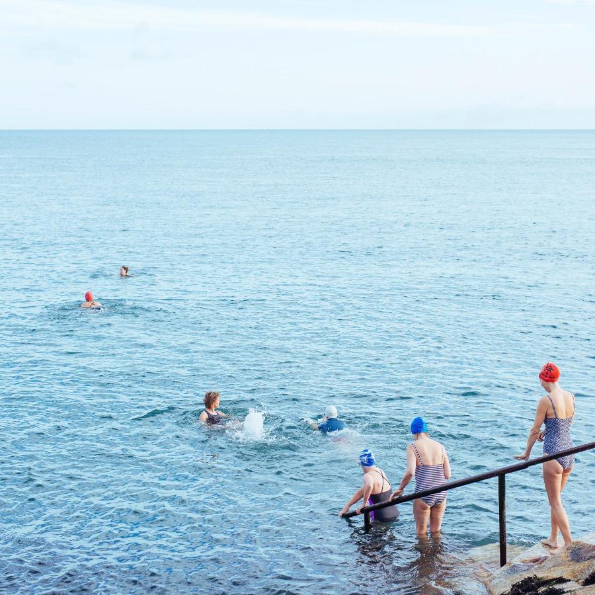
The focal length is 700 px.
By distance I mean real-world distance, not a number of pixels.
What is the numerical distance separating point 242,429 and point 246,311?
561 inches

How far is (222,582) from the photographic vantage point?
12438 millimetres

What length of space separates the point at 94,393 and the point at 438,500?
544 inches

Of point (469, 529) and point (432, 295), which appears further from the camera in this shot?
point (432, 295)

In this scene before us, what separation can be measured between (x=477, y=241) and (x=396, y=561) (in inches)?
1771

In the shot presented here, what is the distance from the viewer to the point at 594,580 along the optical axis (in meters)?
8.52

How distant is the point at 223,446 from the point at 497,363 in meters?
11.6

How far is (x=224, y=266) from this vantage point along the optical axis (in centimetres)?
4462

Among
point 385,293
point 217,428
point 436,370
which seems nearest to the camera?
point 217,428

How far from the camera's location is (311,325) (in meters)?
30.9

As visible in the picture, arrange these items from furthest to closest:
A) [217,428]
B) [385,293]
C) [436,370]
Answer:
[385,293] > [436,370] > [217,428]

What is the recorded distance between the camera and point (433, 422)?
2027cm

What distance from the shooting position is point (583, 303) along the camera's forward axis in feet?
113

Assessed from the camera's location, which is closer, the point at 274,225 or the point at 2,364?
the point at 2,364

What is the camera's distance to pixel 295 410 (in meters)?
21.3

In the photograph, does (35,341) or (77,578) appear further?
(35,341)

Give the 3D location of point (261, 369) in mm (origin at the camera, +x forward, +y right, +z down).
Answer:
(25188, -1292, 2572)

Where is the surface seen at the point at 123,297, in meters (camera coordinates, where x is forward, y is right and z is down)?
(35.66, -8.81, 0.02)

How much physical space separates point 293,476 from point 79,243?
1572 inches

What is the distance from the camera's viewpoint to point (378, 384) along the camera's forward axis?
76.8ft

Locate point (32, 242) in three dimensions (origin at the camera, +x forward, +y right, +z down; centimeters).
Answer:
(5250, -1983, -408)

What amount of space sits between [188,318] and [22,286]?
11600 mm

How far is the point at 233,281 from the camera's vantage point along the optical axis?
40094 millimetres
